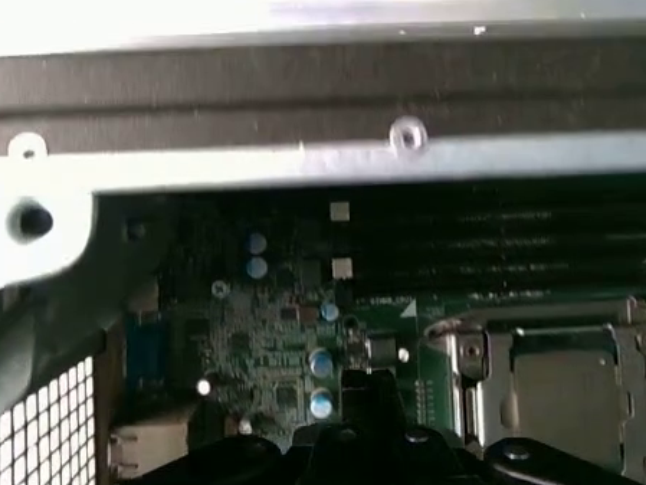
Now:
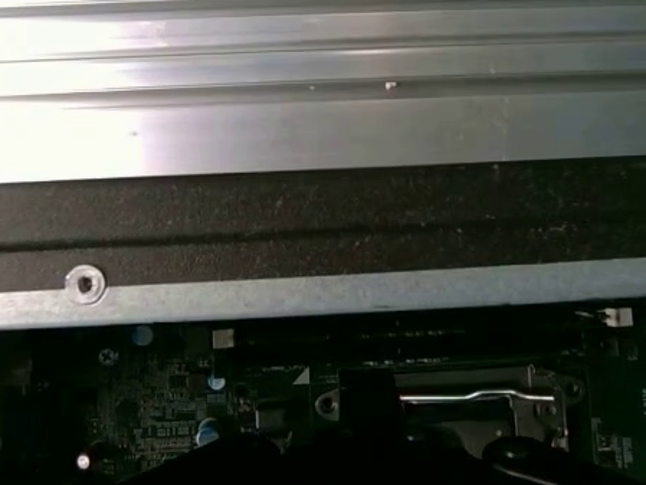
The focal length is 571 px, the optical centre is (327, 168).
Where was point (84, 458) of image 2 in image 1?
[204, 383]
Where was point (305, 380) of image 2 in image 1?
[412, 313]
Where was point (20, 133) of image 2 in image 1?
hidden
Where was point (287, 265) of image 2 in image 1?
[598, 121]
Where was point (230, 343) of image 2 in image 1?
[349, 272]
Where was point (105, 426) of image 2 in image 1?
[218, 357]
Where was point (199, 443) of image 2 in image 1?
[312, 372]
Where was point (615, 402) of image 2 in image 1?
out of view
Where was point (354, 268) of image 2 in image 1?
out of view
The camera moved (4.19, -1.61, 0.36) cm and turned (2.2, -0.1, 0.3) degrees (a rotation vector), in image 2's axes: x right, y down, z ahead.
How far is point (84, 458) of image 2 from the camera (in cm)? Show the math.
In image 1: (204, 383)
Lens distortion: small
Without the rotation = (204, 383) rotated by (-2.2, 0.1, -0.3) degrees = (204, 409)
Shift in x = 204 - 84 = 120 px
Pixels from centre = 204 - 327 = -123 px
Depth = (focal length · move right - pixels from centre · move ahead) / shift = (571 · 4.19 - (-123) · 0.36) / 120 = (2392.49 - (-44.28)) / 120 = 2436.77 / 120 = 20.3 cm
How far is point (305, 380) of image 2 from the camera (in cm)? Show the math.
In image 1: (412, 313)
Lens distortion: small
Without the rotation = (412, 313) rotated by (-2.2, 0.1, -0.3) degrees = (415, 336)
Shift in x = 415 - 305 = 110 px
Pixels from centre = 415 - 327 = 88 px
Depth = (focal length · move right - pixels from centre · move ahead) / shift = (571 · 4.19 - 88 · 0.36) / 110 = (2392.49 - 31.68) / 110 = 2360.81 / 110 = 21.5 cm
